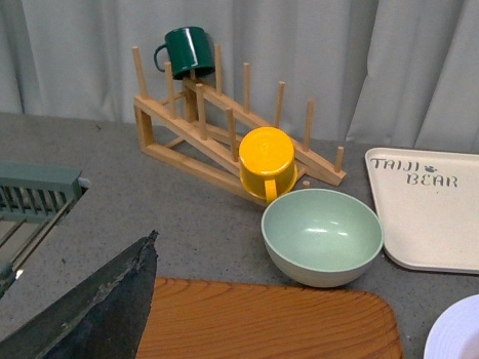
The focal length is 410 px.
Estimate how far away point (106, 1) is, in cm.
66.4
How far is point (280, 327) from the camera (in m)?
0.401
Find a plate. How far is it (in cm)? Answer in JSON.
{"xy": [464, 341], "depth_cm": 38.6}
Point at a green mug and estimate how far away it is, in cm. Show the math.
Pixel: (186, 43)
Edge pixels: (177, 29), (186, 74)
Size in pixels = √((186 - 177)² + (74 - 29)²) = 46 px
Real size ≈ 7.2 cm
Depth = focal length · real size / size in pixels = 410 · 7.2 / 46 = 64.2 cm
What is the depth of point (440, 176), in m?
0.674
